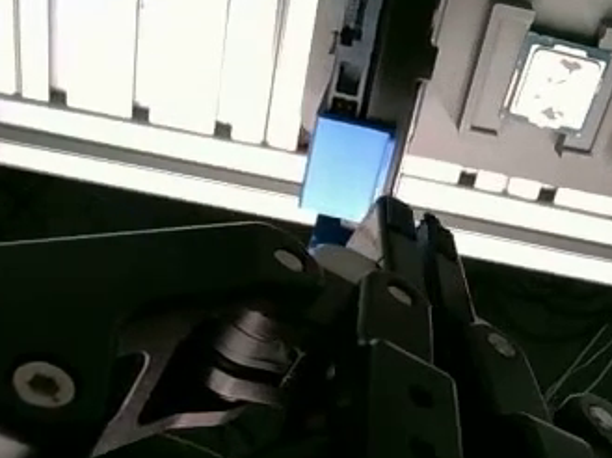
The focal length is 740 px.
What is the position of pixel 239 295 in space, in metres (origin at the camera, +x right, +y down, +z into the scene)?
(-0.009, 0.010, 0.105)

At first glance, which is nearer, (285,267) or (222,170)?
(285,267)

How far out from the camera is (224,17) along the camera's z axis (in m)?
0.338

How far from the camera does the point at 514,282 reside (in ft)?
4.326

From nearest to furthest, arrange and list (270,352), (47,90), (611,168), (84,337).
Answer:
(84,337)
(270,352)
(611,168)
(47,90)

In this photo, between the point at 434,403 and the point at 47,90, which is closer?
the point at 434,403

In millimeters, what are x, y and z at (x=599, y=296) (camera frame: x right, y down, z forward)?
(540, 124, 1317)

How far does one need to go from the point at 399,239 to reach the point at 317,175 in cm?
4.4

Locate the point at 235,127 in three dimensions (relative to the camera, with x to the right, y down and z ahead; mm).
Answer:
(-33, -47, 359)

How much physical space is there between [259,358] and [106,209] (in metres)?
1.269

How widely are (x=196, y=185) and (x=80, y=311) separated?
292mm

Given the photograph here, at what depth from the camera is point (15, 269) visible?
85 millimetres

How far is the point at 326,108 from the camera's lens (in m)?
0.190

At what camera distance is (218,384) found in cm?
11.0

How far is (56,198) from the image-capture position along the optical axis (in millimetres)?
1329

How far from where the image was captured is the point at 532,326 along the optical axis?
135.3 centimetres

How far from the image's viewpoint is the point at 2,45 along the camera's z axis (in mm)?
354

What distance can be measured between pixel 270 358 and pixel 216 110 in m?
0.259

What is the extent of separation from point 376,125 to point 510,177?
0.182 m

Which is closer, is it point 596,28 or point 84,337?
point 84,337

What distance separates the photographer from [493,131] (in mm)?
329

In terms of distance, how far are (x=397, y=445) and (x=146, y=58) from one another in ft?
0.982

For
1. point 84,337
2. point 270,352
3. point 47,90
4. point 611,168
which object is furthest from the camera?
point 47,90
